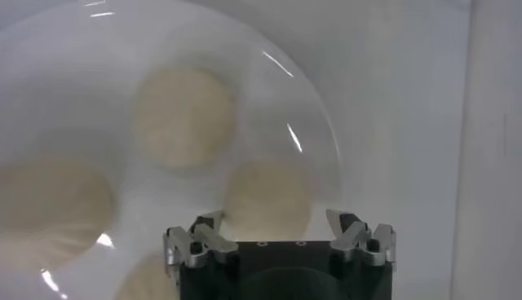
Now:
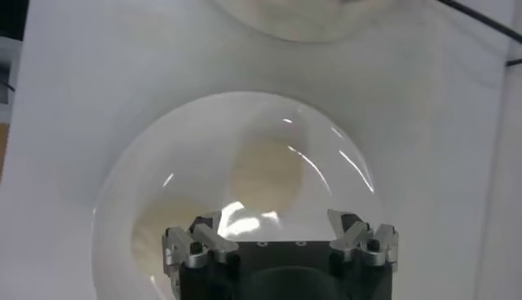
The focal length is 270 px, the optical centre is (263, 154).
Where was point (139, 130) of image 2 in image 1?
out of view
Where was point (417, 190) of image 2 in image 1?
[382, 130]
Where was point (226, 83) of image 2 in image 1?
out of view
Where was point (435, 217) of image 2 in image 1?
[406, 162]
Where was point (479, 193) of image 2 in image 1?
[451, 131]
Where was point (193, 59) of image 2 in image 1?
out of view
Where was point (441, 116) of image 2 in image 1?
[405, 41]
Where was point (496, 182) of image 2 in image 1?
[469, 117]
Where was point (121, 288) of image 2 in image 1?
out of view
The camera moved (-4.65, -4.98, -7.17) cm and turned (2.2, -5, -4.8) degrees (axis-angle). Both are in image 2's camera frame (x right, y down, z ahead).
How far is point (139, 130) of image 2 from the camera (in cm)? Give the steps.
In image 1: out of view, so can't triangulate
Depth by eye ≈ 28.1 cm
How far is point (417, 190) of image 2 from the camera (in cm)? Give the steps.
In image 1: (382, 130)
Lens distortion: small
With the camera's turn undone = (382, 130) rotated by (-2.2, 5, 4.8) degrees = (412, 151)
Disparity in y = 151 − 190 = -39 px
Pixels from centre = 151 − 154 = -3 px
Depth = (focal length × move down − pixels from centre × move ahead) ÷ disparity = (270 × (-4.98) − (-3) × (-7.17)) ÷ (-39) = (-1344.6 − 21.51) ÷ (-39) = -1366.11 ÷ (-39) = 35.0 cm
